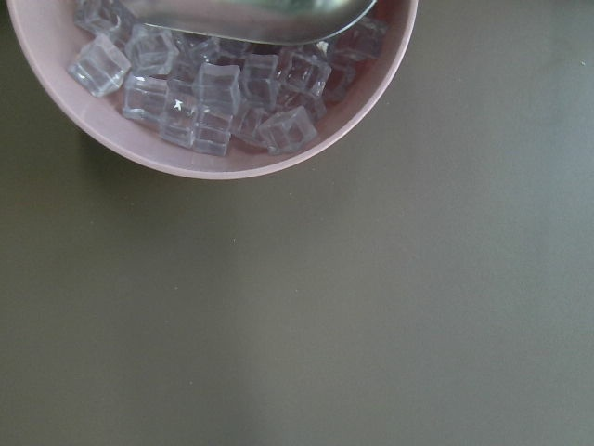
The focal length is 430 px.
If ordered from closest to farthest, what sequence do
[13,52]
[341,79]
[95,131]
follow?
[95,131] → [341,79] → [13,52]

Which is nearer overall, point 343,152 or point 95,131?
point 95,131

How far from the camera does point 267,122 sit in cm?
25.2

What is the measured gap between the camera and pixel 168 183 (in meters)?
0.305

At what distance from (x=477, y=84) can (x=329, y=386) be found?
0.805ft

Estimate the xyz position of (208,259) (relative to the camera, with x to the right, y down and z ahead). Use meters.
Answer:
(-0.065, 0.027, 0.309)

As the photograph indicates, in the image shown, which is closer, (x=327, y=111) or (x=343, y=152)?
(x=327, y=111)

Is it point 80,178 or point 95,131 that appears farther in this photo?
point 80,178

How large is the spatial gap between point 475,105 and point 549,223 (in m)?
0.103

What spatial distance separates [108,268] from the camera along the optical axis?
0.307 metres

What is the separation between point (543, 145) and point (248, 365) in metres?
0.269

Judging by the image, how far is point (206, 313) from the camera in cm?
31.1

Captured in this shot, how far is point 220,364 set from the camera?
0.313 metres

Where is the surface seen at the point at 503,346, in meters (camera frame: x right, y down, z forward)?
(0.153, 0.093, 0.319)

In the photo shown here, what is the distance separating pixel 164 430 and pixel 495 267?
0.271m

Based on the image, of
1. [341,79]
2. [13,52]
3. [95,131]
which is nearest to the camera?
[95,131]

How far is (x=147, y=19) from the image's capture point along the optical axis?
0.759 feet

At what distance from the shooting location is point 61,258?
12.03 inches

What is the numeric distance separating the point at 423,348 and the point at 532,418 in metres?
0.100

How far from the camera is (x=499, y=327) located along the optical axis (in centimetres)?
31.8

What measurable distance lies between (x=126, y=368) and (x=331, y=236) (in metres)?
0.177

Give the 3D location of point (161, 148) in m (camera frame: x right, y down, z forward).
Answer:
(-0.080, -0.043, 0.251)

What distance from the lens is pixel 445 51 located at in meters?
0.307
